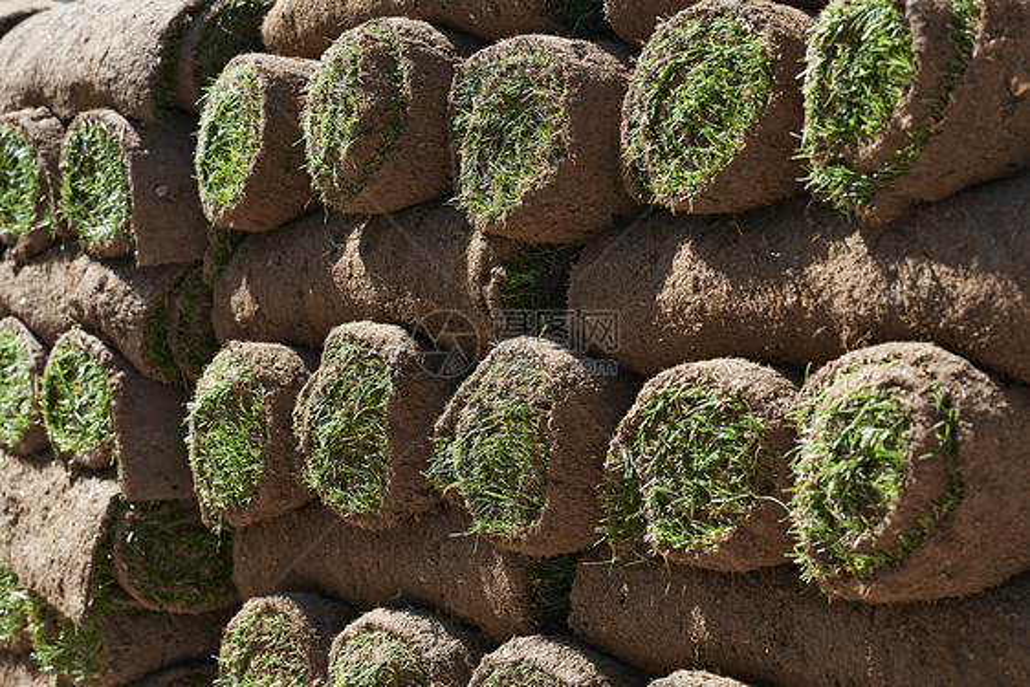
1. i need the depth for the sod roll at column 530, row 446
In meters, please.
1.64 meters
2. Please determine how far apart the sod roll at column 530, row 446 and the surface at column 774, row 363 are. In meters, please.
0.27 meters
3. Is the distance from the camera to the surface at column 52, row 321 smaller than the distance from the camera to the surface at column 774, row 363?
no
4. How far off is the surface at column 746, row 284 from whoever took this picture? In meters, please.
1.51 meters
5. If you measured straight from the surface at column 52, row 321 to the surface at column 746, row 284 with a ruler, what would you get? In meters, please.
1.19 meters
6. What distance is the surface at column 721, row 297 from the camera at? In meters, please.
1.53 meters
